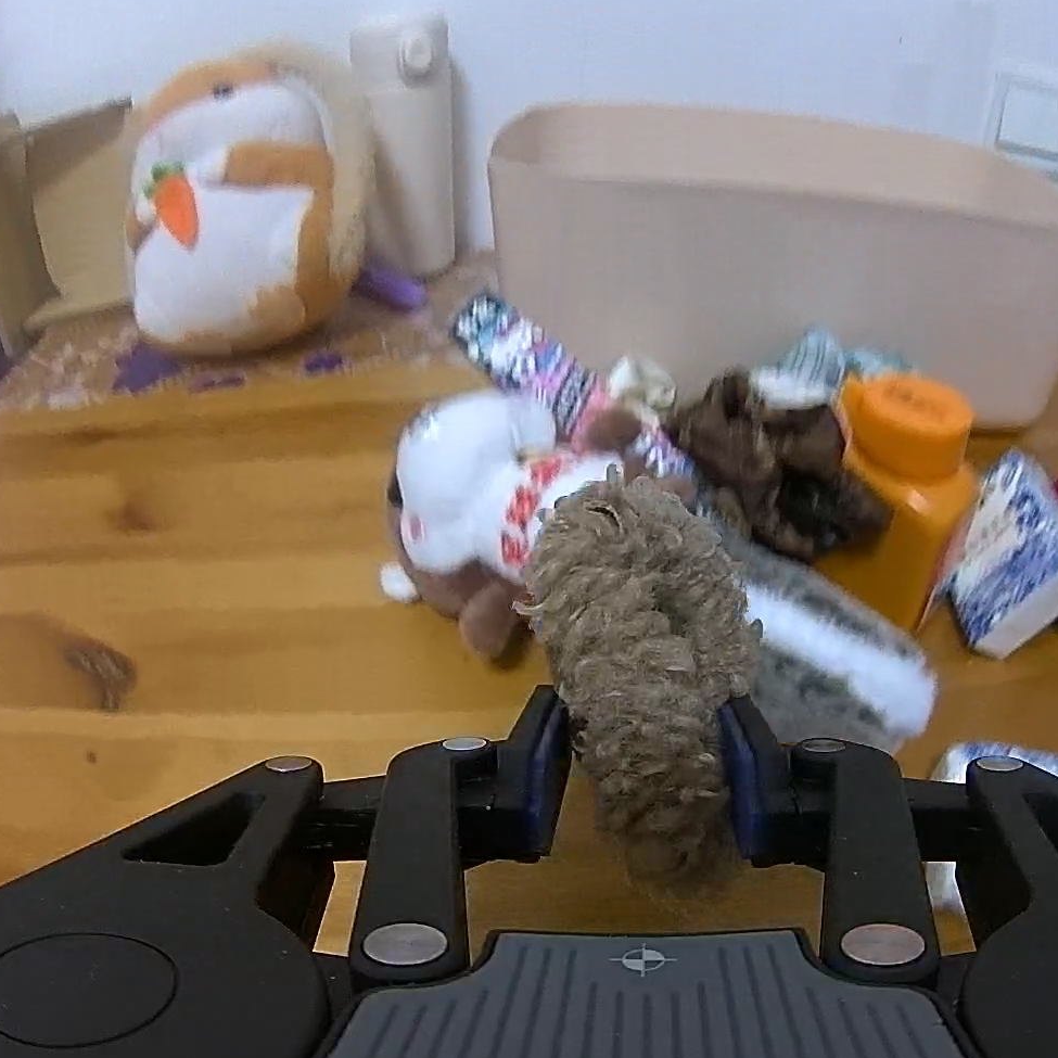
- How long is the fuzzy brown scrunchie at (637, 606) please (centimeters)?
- 7.0 cm.
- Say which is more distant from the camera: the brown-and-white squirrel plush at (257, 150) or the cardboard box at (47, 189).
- The cardboard box.
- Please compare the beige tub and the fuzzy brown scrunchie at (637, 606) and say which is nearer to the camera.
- The fuzzy brown scrunchie.
